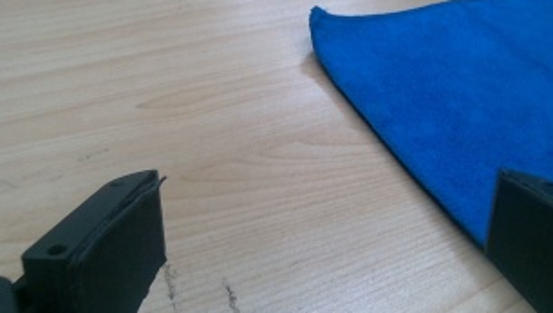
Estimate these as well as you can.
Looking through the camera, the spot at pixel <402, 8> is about 0.30 meters away.
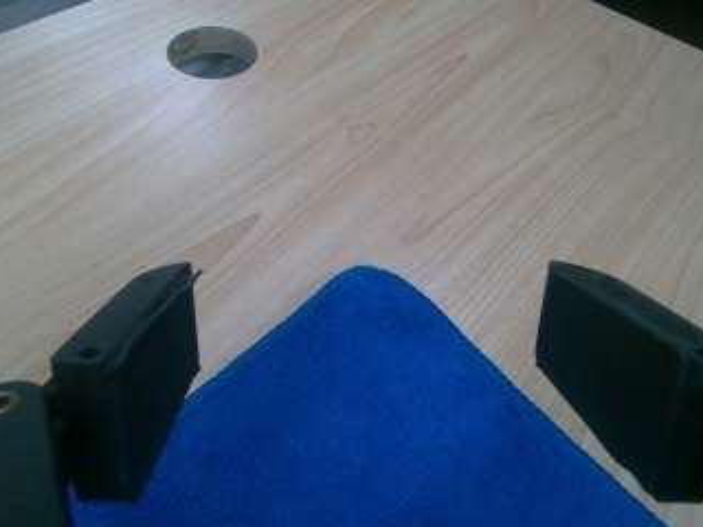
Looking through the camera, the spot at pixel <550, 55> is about 0.30 meters away.
